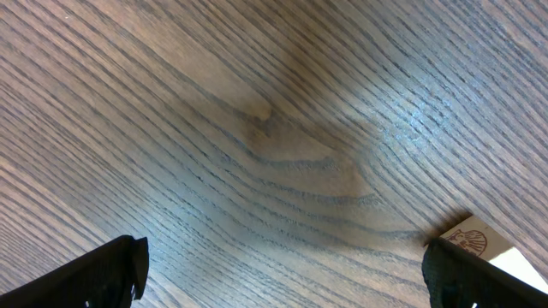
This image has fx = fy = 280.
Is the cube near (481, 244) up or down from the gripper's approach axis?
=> down
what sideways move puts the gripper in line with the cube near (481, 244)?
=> 9.8 centimetres right
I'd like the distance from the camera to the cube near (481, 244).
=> about 13.0 centimetres
